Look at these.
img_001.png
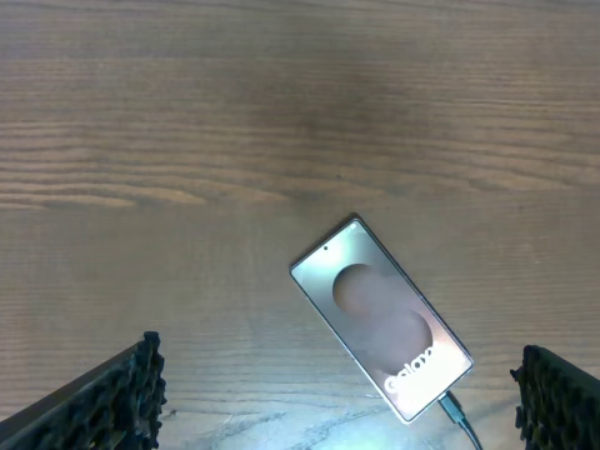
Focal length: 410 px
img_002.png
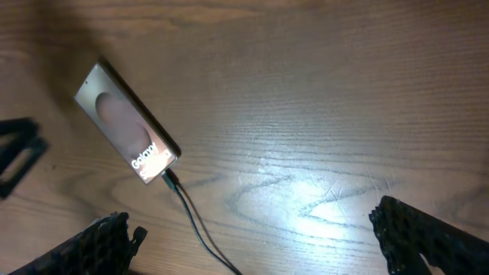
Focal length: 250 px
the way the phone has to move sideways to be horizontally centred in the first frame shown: left.
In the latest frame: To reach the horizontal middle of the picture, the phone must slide right.
